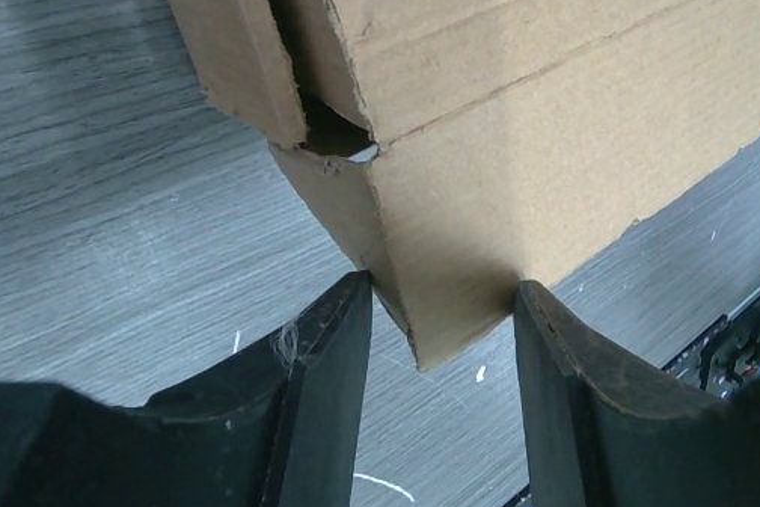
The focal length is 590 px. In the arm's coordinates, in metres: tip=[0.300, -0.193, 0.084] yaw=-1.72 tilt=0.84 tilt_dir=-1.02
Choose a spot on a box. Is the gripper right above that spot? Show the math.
Box: at (533, 36)
Where the gripper would land: (436, 279)
Error right in the image ≈ 0.015 m
Error up in the image ≈ 0.060 m
Image right, in the arm's axes = (cos(yaw), sin(yaw)) = (cos(-1.72), sin(-1.72)) = (-0.149, -0.989)
Image up, in the arm's axes = (-sin(yaw), cos(yaw)) = (0.989, -0.149)
Move = error right × image right + error up × image up = 0.015 × (-0.149, -0.989) + 0.060 × (0.989, -0.149) = (0.057, -0.024) m
Goal = tip + move = (0.300, -0.193) + (0.057, -0.024) = (0.357, -0.217) m
Distance to move = √(0.057² + (-0.024)²) = 0.062 m
Lined up (within 0.02 m)? 0.062 ≥ 0.02, so no
